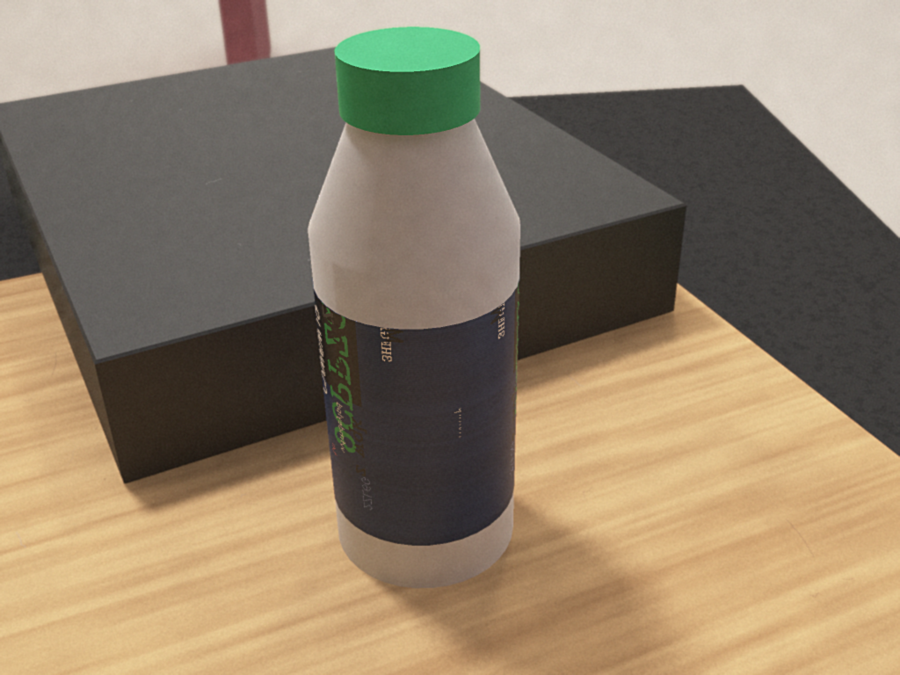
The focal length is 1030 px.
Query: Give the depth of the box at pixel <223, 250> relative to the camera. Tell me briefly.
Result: Maybe 327 millimetres.
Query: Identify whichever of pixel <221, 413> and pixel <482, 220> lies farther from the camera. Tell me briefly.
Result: Pixel <221, 413>.
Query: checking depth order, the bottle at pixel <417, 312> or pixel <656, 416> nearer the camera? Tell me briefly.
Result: The bottle at pixel <417, 312>.
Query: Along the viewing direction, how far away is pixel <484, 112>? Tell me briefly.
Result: 425 millimetres from the camera.
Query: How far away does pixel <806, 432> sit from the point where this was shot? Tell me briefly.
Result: Its depth is about 315 millimetres.
